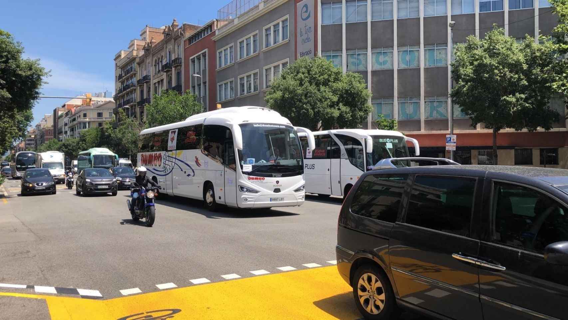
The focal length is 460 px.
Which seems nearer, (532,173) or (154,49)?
(532,173)

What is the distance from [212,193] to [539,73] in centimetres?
1947

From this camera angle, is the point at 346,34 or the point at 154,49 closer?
the point at 346,34

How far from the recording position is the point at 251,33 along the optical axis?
43562 mm

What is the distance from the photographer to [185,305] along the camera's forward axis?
5.45m

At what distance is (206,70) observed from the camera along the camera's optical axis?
52562 mm

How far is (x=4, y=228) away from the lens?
12.0 metres

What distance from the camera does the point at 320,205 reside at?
18.0 metres

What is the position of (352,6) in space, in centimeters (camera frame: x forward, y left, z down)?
(3491, -520, -1163)

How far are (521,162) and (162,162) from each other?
84.2 ft

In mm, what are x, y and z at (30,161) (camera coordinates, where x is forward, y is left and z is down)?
(58469, 32233, 148)

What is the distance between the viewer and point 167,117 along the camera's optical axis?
1738 inches

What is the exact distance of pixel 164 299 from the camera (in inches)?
224

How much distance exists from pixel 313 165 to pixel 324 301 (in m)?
15.1

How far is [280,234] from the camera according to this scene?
10797mm

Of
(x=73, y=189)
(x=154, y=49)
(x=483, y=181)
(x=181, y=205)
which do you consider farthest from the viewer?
(x=154, y=49)

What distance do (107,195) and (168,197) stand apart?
4688mm

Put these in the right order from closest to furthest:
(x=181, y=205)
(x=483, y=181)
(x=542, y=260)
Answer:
(x=542, y=260) → (x=483, y=181) → (x=181, y=205)

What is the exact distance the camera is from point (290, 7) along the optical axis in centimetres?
3816

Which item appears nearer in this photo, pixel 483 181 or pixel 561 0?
pixel 483 181

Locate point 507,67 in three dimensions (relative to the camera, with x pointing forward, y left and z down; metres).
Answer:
(24.92, -12.15, -5.01)

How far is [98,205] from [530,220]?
58.1 ft

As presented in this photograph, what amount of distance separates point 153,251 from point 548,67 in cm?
2385
